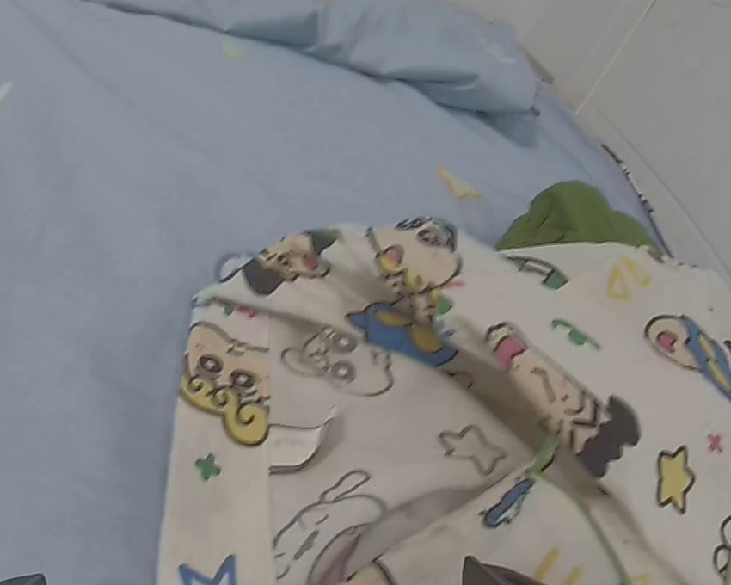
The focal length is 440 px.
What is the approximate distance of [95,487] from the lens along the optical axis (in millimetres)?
102

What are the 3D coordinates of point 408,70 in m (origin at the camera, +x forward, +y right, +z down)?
(0.454, 0.052, -0.228)

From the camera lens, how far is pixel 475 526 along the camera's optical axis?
11.9 centimetres

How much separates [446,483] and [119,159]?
0.676ft

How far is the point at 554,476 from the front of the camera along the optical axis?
13.7cm

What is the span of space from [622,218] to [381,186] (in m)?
0.143

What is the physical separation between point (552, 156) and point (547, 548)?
51.1 centimetres

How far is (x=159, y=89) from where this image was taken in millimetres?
263

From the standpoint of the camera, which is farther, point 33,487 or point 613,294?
point 613,294

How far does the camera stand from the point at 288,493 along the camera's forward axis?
12.2 cm

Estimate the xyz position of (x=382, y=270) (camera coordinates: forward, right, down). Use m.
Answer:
(0.157, 0.006, -0.008)

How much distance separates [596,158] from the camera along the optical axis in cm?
65.6

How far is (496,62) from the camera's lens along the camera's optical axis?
0.503m

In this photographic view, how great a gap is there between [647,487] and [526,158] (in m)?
0.406

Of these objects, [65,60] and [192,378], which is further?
[65,60]

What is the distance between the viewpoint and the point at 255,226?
0.209 meters

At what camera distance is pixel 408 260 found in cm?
15.4

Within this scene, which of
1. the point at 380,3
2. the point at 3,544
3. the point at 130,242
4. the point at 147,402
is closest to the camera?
the point at 3,544

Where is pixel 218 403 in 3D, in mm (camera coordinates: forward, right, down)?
(133, -46, 35)

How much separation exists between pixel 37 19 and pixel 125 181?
25.2cm

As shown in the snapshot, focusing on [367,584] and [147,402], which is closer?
[367,584]

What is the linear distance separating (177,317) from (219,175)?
9.9 cm

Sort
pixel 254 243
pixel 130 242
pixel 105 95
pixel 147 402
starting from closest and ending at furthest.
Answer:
1. pixel 147 402
2. pixel 130 242
3. pixel 254 243
4. pixel 105 95
